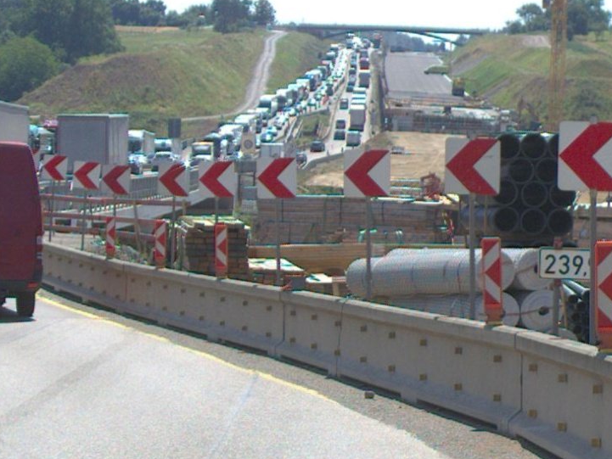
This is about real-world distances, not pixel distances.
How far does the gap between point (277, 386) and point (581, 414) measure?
339 inches

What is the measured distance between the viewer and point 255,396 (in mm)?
26995

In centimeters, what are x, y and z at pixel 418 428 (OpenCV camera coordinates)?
(89, 156, 2293)

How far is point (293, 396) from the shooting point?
27.0 meters

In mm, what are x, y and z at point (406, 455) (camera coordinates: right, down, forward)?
(700, 1564, 20246)

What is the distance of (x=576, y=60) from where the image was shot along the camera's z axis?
69.8 feet

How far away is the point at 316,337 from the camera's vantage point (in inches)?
1297

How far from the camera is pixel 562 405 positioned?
68.5 feet

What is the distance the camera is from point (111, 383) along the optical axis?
28.2 m

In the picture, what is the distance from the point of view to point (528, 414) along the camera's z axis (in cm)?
2224

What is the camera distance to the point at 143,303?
45.8m

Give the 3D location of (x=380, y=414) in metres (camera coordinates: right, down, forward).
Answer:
(0.63, 1.55, 24.50)

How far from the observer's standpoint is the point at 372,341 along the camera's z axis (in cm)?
2959
